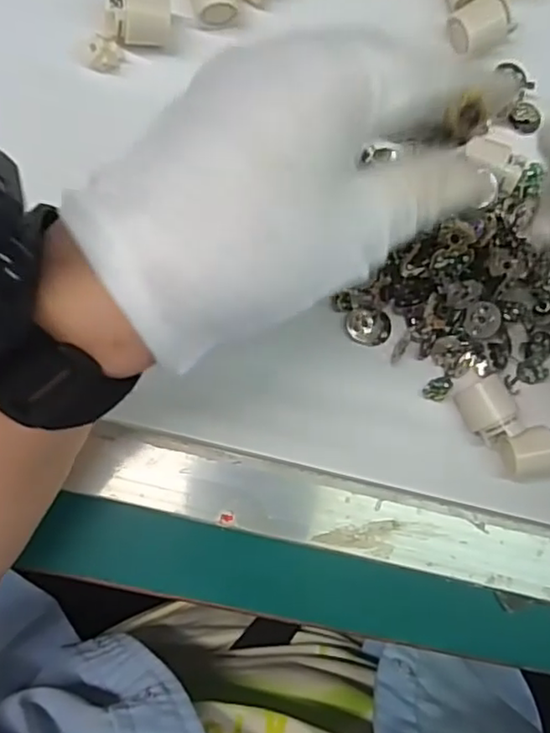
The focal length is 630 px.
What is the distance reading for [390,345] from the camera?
0.28 m

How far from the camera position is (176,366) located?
0.541 ft

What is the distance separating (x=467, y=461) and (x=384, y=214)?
137mm

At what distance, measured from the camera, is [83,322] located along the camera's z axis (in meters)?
0.16

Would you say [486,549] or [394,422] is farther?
[394,422]

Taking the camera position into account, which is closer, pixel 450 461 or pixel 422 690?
pixel 450 461

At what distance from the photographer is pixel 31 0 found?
286 millimetres

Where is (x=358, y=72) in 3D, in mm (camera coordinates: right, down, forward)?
(21, -74, 162)

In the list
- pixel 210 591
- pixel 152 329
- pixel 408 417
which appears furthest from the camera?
pixel 210 591

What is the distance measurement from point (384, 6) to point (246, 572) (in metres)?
0.32

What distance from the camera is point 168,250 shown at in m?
0.15

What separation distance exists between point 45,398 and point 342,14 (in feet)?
0.78

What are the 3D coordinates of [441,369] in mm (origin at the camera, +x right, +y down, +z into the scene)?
(73, 2, 275)

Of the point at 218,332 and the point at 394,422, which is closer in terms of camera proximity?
the point at 218,332

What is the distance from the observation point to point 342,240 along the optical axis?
0.550ft

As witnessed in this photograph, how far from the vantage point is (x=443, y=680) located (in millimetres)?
324

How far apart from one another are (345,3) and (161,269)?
0.21m

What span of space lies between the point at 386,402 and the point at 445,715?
0.16 m

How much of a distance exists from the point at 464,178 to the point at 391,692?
22.3cm

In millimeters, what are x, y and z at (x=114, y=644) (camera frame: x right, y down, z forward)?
(-80, 140, 307)

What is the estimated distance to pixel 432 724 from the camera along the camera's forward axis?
10.78 inches

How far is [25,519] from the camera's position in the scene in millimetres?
211

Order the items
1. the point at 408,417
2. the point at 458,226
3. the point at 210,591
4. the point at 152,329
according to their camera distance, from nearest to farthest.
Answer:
the point at 152,329 < the point at 458,226 < the point at 408,417 < the point at 210,591
